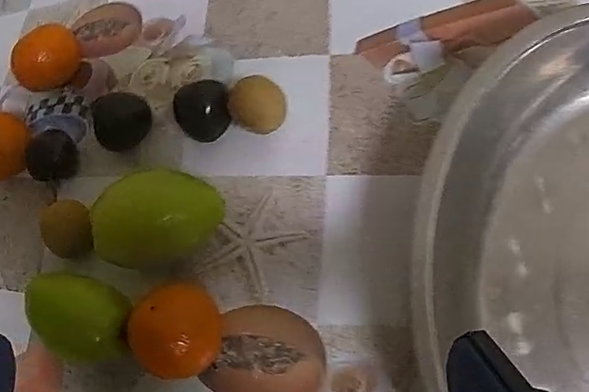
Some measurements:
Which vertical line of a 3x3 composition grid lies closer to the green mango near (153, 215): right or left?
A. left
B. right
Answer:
A
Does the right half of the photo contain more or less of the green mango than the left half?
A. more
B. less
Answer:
B
